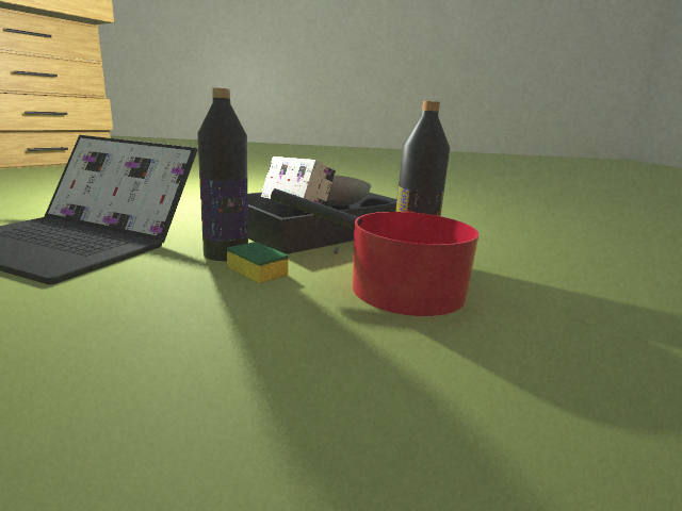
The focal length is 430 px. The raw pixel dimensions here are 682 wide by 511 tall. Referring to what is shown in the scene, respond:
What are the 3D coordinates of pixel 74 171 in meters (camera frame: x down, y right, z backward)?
(-0.197, -0.628, -1.003)

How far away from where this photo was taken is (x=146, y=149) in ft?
3.132

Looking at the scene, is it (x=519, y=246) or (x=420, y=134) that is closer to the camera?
(x=420, y=134)

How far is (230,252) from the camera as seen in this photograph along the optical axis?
770 mm

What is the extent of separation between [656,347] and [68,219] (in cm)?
113.9

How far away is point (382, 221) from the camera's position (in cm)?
78.4

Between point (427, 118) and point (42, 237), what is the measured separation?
2.565 ft

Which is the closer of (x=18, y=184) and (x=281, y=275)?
(x=281, y=275)

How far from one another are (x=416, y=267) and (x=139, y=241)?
1.889ft

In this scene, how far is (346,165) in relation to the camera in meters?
2.301

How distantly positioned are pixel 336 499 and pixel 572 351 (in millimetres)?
399

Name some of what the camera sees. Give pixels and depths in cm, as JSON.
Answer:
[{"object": "sponge", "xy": [257, 262], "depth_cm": 71.5}, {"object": "laptop", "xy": [100, 210], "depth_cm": 94.4}, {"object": "box", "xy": [298, 179], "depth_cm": 94.7}, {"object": "bottle", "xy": [223, 178], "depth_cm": 76.7}]

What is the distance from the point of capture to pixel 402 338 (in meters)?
0.580

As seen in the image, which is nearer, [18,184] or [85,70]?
[18,184]

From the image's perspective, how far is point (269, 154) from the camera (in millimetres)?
2564

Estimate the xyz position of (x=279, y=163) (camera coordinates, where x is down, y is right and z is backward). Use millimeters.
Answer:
(-219, -146, -1015)

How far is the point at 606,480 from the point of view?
36.8 cm

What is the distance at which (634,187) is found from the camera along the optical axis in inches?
83.81
